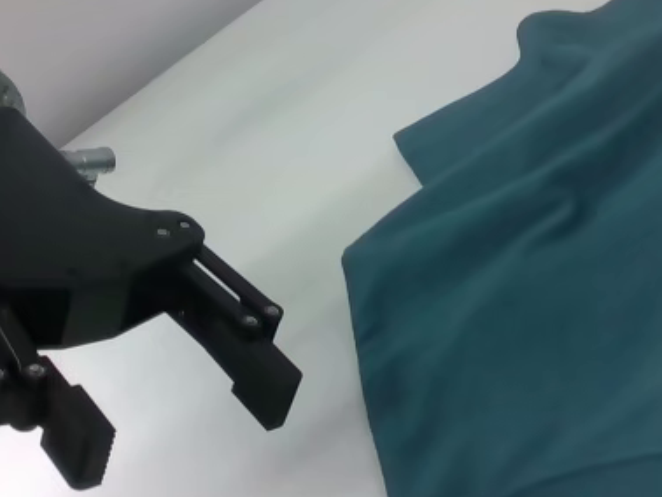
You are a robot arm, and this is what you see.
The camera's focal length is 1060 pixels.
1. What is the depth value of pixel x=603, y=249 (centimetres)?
Maybe 38.9 centimetres.
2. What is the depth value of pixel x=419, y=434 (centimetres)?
Maybe 37.0 centimetres.
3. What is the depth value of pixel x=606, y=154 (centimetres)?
Maybe 42.5 centimetres.
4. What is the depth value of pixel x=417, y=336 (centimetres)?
Maybe 40.5 centimetres.
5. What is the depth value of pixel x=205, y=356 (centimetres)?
Maybe 48.1 centimetres.
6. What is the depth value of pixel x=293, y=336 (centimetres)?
Maybe 45.7 centimetres.
